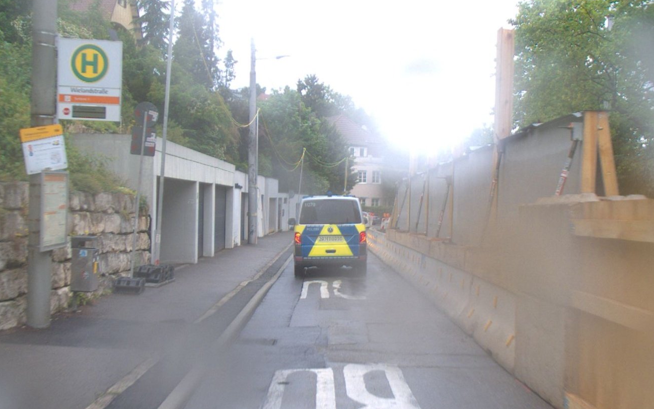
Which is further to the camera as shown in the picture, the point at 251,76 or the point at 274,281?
the point at 251,76

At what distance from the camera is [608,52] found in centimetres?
2975

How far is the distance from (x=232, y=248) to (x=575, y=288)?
80.5ft

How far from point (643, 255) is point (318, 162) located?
219 ft

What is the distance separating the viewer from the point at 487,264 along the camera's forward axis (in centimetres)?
1057

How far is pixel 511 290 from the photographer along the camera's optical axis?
921 cm

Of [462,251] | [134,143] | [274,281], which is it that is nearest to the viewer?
[462,251]

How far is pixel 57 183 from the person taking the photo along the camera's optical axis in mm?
9614

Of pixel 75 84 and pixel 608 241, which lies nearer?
pixel 608 241

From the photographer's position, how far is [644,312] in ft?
16.3

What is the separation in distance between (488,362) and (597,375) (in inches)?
91.6

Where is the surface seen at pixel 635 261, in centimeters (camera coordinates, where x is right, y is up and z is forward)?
(206, -36, 537)

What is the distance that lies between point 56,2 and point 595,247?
675 centimetres

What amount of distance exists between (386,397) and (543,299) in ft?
5.43

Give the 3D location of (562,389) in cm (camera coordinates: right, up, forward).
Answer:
(191, -143, 654)

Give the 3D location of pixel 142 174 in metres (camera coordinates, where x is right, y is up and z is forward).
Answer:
(-3.86, 0.60, 17.11)

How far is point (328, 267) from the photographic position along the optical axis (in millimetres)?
21592

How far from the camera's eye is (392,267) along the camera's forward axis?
847 inches

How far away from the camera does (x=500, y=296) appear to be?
9.26 meters

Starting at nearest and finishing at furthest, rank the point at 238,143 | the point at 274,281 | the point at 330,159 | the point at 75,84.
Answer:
the point at 75,84
the point at 274,281
the point at 238,143
the point at 330,159

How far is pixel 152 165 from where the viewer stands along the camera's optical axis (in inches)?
674

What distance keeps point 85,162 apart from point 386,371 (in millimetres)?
9090

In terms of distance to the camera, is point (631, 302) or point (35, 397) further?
point (35, 397)
